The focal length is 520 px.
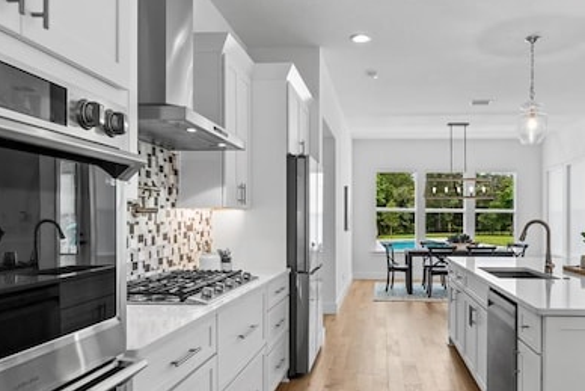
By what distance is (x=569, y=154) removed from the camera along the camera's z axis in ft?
28.4

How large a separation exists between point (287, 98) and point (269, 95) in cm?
14

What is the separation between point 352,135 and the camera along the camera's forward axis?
1012 cm

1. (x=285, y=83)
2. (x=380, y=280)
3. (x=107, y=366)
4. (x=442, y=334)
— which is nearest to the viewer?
(x=107, y=366)

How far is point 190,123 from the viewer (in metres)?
2.49

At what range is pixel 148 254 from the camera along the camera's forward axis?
307 centimetres

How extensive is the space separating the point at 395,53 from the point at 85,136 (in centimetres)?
435

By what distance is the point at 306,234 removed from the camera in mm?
3981

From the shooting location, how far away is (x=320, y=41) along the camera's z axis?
4979 millimetres

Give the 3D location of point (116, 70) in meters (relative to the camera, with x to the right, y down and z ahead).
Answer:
(-0.47, -0.33, 1.50)

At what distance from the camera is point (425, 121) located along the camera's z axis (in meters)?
8.70

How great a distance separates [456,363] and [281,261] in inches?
68.0

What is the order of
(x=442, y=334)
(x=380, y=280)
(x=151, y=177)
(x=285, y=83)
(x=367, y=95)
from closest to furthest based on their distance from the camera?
(x=151, y=177) < (x=285, y=83) < (x=442, y=334) < (x=367, y=95) < (x=380, y=280)

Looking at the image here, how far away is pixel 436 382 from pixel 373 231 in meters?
6.68

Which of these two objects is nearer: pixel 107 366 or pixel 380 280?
pixel 107 366

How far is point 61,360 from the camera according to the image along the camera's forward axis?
4.00 ft

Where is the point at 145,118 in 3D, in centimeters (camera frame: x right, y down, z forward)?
(-65, -34, 247)

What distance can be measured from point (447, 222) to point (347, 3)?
705 centimetres

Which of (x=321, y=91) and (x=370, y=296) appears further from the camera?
(x=370, y=296)

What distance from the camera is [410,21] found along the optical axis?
4354 mm

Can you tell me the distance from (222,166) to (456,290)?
2.33 metres

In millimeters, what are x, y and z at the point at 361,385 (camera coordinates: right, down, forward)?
(501, 1385, 3675)
